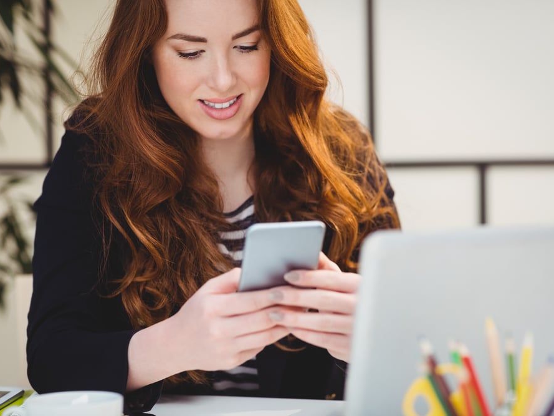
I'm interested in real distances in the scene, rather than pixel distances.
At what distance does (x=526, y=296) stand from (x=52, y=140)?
2407mm

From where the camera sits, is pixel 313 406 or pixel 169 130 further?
pixel 169 130

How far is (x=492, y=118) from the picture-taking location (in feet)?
8.00

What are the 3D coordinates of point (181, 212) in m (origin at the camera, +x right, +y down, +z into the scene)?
(-0.18, 0.01, 1.27)

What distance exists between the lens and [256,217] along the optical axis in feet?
4.43

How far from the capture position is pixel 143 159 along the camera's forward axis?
4.07 feet

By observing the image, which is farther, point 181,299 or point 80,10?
point 80,10

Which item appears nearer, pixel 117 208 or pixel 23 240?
pixel 117 208

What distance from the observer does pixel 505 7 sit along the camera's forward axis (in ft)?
7.90

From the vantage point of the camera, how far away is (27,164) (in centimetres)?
269

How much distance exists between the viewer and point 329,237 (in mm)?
1351

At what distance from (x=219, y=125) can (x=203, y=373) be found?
1.48 feet

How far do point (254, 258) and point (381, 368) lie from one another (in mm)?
248

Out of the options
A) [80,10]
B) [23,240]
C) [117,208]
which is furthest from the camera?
[80,10]

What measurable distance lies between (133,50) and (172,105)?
0.12m

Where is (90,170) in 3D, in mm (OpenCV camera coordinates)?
(-355, -71, 1258)

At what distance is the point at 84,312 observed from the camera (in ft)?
3.66

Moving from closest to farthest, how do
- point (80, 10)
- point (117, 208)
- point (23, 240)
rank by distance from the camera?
point (117, 208) → point (23, 240) → point (80, 10)

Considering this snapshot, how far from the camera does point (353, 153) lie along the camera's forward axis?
1464 millimetres

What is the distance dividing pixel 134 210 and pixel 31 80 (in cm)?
127

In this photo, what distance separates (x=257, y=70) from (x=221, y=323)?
525mm

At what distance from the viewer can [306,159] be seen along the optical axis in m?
1.41

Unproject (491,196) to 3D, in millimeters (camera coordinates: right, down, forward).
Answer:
(794, -42, 2473)
